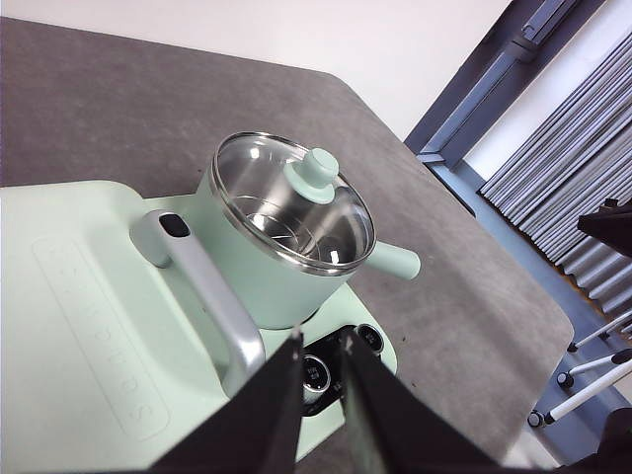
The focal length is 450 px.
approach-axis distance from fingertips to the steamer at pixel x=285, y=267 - 19.8 centimeters
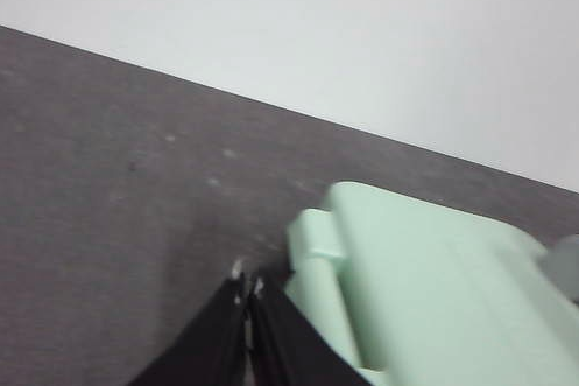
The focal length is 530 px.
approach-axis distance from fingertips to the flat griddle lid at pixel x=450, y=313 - 11.7 centimeters
